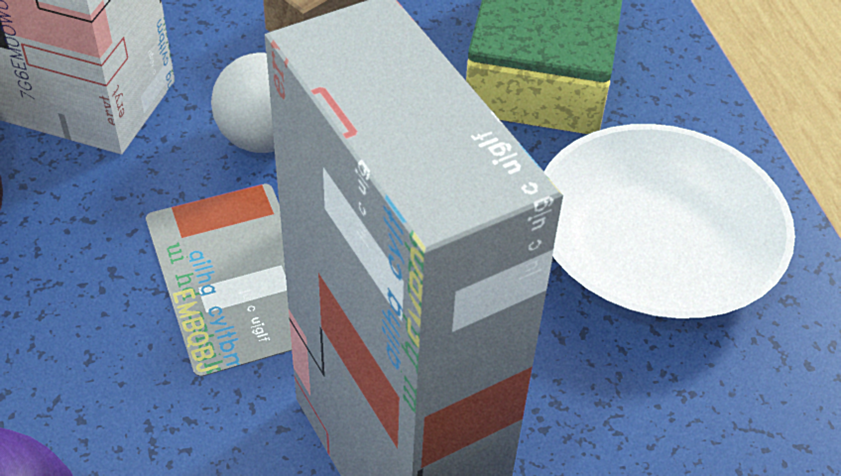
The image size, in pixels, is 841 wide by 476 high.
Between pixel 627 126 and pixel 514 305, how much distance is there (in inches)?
9.09

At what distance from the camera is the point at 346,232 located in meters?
0.30

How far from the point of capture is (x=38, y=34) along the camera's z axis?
0.47 metres

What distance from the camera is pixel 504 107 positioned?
52.7 centimetres

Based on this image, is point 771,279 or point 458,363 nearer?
point 458,363

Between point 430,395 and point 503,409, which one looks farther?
point 503,409

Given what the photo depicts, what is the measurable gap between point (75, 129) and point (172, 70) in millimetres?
54

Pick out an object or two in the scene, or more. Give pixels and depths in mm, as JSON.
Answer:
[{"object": "card", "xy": [225, 277], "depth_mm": 471}]

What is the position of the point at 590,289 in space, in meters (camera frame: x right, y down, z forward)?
(0.064, 0.019, 0.449)

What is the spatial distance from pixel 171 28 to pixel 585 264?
237mm

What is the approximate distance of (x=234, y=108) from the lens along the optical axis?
0.49 m

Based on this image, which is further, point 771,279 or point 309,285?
point 771,279

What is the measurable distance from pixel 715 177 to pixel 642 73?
80mm

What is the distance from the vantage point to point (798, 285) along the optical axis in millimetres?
479

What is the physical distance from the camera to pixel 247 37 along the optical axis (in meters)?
0.57

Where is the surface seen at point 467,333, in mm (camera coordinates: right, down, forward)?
(12, 24, 293)

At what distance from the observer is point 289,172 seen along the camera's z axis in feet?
1.09

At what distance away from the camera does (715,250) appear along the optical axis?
0.48 metres
